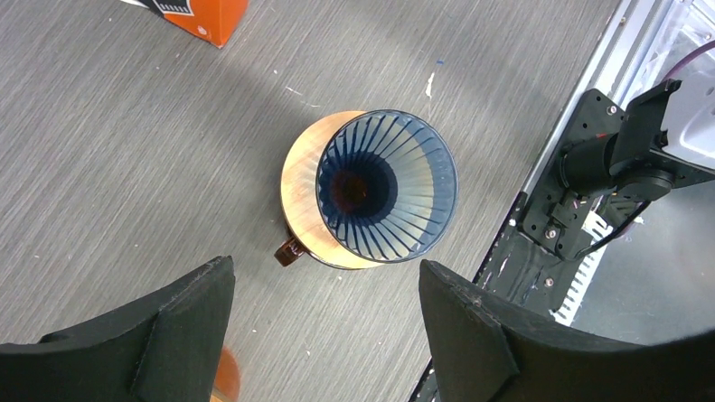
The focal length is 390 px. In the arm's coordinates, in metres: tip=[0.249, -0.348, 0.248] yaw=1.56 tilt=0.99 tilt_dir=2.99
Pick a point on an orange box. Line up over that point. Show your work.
Orange box: pixel (208, 18)
Where the gripper would land: (282, 263)
Offset right in the image ≈ -0.065 m
Offset up in the image ≈ 0.205 m
Image right, in the arm's axes = (cos(yaw), sin(yaw)) = (cos(1.56), sin(1.56)) = (0.011, 1.000)
Image up, in the arm's axes = (-sin(yaw), cos(yaw)) = (-1.000, 0.011)
Move = offset right × image right + offset up × image up = -0.065 × (0.011, 1.000) + 0.205 × (-1.000, 0.011) = (-0.206, -0.063) m
New position = tip + move = (0.249, -0.348) + (-0.206, -0.063) = (0.043, -0.411) m
Distance to move = √((-0.206)² + (-0.063)²) = 0.215 m
Lined up already (within 0.02 m)? 0.215 ≥ 0.02, so no
